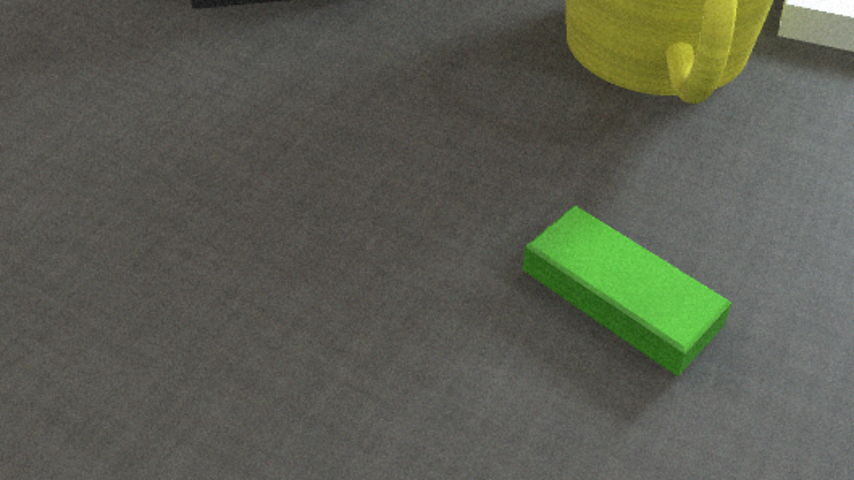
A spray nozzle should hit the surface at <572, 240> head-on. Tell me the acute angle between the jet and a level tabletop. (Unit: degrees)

approximately 90°

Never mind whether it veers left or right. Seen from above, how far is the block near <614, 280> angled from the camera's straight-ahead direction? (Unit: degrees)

approximately 45°

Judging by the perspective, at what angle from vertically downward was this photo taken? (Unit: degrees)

approximately 43°

